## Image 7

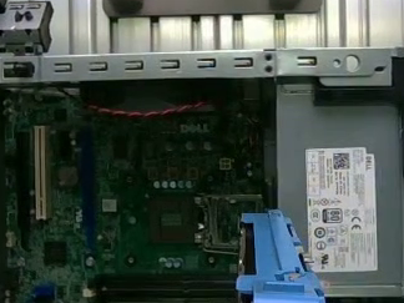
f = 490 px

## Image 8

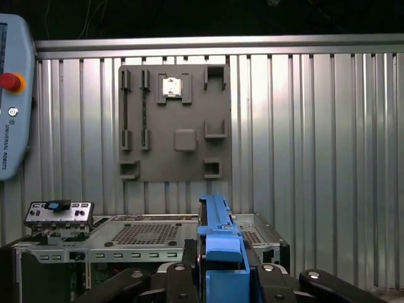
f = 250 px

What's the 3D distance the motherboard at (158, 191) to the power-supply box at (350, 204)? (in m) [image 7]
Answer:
about 0.21 metres
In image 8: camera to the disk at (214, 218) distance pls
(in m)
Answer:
about 0.17 metres
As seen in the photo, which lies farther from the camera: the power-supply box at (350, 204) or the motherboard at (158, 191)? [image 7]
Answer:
the motherboard
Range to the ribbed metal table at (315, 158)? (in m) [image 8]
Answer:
about 0.48 metres
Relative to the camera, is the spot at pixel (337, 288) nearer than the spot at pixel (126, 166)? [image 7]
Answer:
yes
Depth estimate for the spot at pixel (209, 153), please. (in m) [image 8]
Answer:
about 0.47 metres
